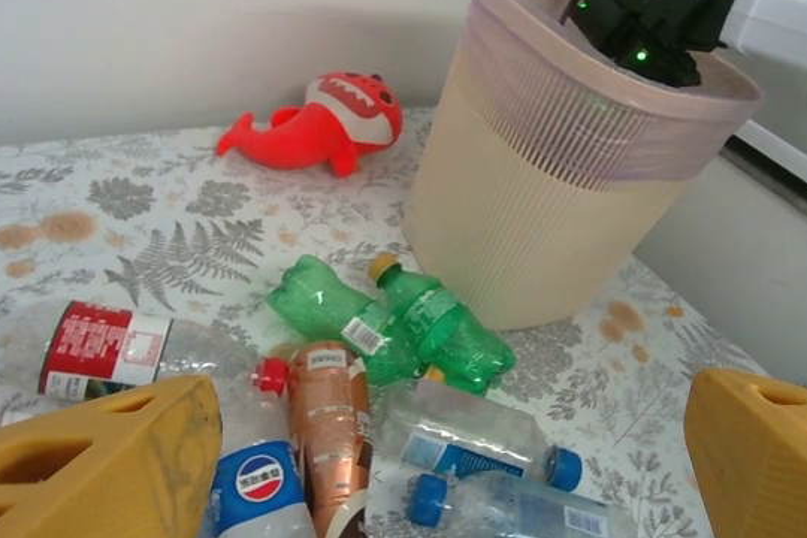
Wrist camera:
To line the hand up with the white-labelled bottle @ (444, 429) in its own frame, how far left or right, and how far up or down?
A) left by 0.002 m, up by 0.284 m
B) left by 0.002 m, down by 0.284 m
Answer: B
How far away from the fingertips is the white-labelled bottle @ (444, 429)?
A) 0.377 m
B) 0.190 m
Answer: A
